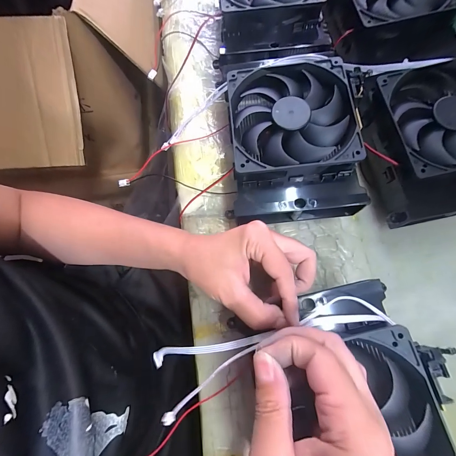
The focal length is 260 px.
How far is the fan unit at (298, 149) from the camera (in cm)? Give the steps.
Edges: (298, 56), (298, 221)
Physical span ≈ 18.5 cm
Span in pixels = 221 - 56 = 165 px
Distance = focal length × physical span / span in pixels = 260 × 18.5 / 165 = 29.2 cm
